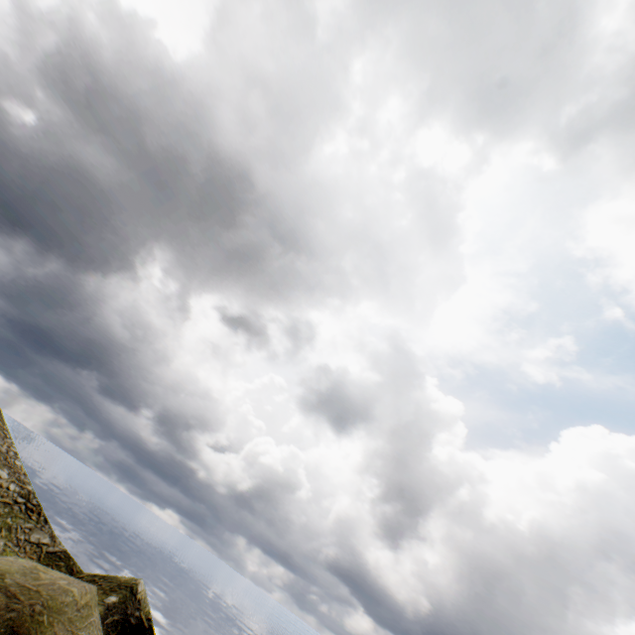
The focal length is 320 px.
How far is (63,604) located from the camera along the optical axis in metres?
13.3

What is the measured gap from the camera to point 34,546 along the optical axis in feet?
99.3

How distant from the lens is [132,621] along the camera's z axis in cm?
2777

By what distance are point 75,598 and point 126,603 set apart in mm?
20462

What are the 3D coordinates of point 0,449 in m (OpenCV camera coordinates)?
(-35.10, 14.67, 35.16)

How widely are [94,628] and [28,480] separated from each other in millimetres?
31166

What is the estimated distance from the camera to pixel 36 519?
32.4 meters

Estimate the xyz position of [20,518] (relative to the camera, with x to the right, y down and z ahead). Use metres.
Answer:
(-29.29, 19.81, 31.30)

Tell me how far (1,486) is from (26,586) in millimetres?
28299

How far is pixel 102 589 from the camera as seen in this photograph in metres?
28.7

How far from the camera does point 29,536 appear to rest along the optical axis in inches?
1208

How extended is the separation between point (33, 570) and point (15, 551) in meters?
22.4

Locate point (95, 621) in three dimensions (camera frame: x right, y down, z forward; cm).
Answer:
(-1003, 1375, 1436)

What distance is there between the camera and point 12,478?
110ft

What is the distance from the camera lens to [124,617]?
2748 centimetres

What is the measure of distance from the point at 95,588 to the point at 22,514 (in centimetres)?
2556

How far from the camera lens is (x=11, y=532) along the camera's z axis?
97.7 ft
